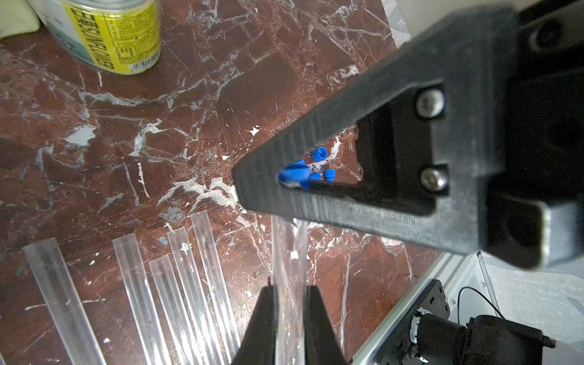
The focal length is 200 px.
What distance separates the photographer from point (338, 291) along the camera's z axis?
0.28 metres

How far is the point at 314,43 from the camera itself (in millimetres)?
331

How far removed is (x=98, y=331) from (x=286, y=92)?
0.30 meters

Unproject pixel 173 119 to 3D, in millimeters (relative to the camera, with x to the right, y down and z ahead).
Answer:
(-121, -59, 210)

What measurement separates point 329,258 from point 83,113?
0.30m

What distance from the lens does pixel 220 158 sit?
0.23 m

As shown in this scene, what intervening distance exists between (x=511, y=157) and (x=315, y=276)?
0.24 meters

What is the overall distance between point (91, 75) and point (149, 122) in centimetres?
5.6

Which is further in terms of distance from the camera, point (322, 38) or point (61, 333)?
point (322, 38)

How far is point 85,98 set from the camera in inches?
6.99

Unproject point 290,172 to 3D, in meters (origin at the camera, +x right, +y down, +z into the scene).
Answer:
(0.000, -0.003, 0.073)

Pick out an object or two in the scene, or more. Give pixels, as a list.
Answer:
- test tube (288, 253)

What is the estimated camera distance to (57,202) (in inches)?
6.30

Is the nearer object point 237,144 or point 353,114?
point 353,114

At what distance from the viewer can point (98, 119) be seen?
0.18 meters

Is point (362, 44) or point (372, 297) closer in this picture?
point (372, 297)

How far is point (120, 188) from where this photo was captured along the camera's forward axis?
18.1cm

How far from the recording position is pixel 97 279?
16.4 cm
